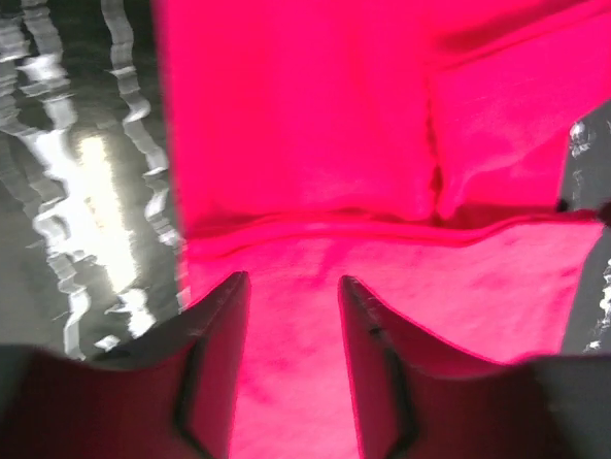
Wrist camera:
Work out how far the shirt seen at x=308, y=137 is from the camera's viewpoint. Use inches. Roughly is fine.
7 in.

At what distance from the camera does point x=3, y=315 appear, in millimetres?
184 mm.

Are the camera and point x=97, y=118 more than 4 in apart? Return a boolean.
True

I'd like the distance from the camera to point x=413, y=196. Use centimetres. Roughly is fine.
19 cm.

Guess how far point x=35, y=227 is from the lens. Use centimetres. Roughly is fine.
17 cm.

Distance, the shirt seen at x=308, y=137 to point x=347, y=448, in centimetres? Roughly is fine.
20 cm.

